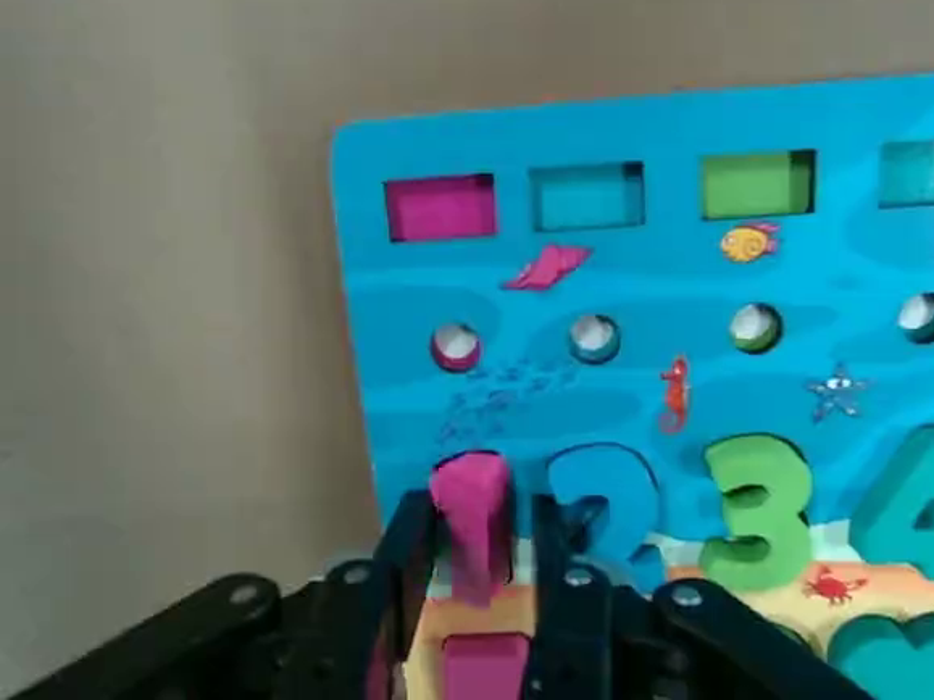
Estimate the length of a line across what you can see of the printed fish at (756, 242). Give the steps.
True span ≈ 1.4 cm
Edge pixels: (721, 242), (779, 242)
Span in pixels = 779 − 721 = 58 px
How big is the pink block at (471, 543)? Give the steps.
True span ≈ 3.6 cm
Edge pixels: (469, 454), (474, 604)
Span in pixels = √((474 − 469)² + (604 − 454)²) = 150 px
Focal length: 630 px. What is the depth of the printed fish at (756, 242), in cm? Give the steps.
Distance from the camera = focal length × true span / span in pixels = 630 × 1.4 / 58 = 15.2 cm
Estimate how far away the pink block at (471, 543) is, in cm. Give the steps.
Distance from the camera = focal length × true span / span in pixels = 630 × 3.6 / 150 = 15.1 cm
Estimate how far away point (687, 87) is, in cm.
14.4
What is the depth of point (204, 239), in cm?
15.5
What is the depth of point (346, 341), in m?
0.161
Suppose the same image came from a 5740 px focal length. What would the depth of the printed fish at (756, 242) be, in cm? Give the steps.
Distance from the camera = focal length × true span / span in pixels = 5740 × 1.4 / 58 = 138.6 cm
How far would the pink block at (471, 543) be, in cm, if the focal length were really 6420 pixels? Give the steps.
Distance from the camera = focal length × true span / span in pixels = 6420 × 3.6 / 150 = 154.1 cm
